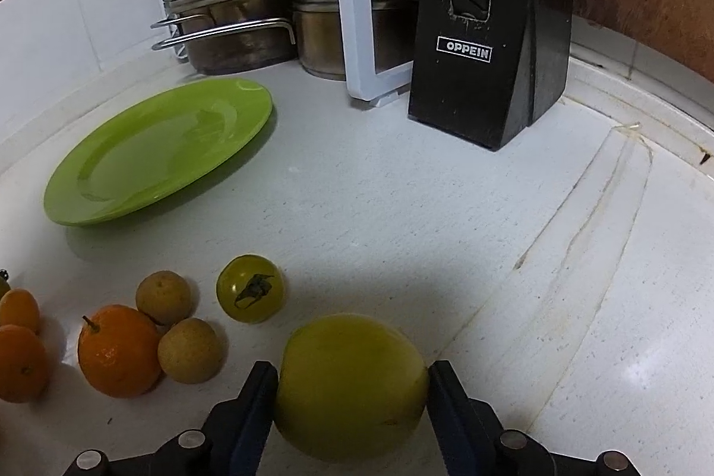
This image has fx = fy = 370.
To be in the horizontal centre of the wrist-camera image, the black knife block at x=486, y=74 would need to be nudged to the left.
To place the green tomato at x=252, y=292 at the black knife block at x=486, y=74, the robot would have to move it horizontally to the right in the image.
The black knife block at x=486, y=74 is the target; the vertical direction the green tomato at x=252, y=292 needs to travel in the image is up.
